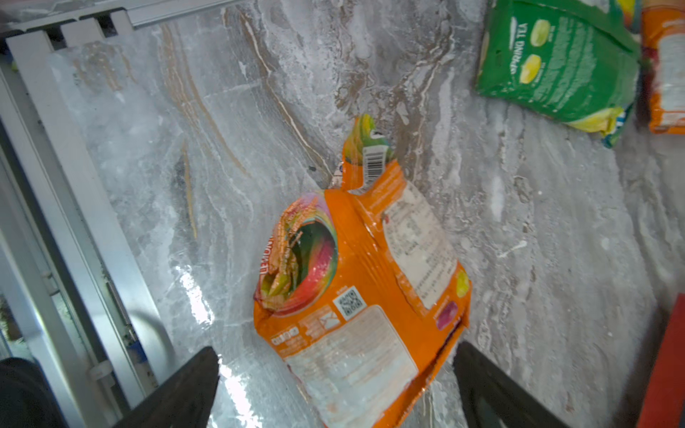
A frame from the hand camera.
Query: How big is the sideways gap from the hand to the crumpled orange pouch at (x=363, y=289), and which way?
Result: right: 1.4 cm
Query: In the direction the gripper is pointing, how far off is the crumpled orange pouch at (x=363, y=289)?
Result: 2.7 cm
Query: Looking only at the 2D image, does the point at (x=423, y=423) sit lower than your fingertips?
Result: yes
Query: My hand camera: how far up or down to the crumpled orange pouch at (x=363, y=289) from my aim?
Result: up: 0.9 cm
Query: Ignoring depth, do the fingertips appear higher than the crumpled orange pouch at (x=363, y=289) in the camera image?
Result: no
